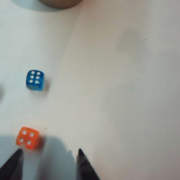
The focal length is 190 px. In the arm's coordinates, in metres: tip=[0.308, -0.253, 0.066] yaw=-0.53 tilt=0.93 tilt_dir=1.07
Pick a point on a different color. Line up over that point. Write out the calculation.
Different color: pixel (28, 137)
Going straight down, the gripper lands at: (55, 158)
Error right in the picture ≈ -0.016 m
Error up in the picture ≈ 0.011 m
Picture right, in the arm's axes = (cos(yaw), sin(yaw)) = (cos(-0.53), sin(-0.53)) = (0.863, -0.506)
Picture up, in the arm's axes = (-sin(yaw), cos(yaw)) = (0.506, 0.863)
Move = error right · picture right + error up · picture up = -0.016 · (0.863, -0.506) + 0.011 · (0.506, 0.863) = (-0.008, 0.018) m
Goal = tip + move = (0.308, -0.253) + (-0.008, 0.018) = (0.300, -0.235) m
Distance to move = √((-0.008)² + 0.018²) = 0.01970 m
Lined up to begin with (within 0.02 m)? 0.01970 < 0.02, so yes
